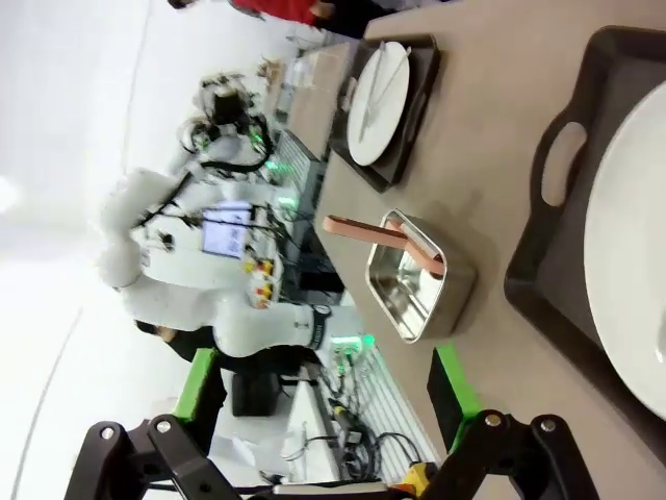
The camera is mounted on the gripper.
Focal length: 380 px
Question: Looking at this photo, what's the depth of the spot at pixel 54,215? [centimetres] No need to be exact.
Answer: 375 cm

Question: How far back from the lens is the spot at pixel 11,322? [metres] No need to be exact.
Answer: 2.46 m

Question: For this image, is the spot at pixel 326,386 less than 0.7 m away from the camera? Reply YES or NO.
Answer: NO

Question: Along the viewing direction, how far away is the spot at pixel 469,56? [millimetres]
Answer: 466 mm

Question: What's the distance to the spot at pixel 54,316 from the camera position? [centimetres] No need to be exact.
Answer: 281 cm

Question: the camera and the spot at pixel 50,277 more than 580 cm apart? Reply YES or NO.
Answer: NO

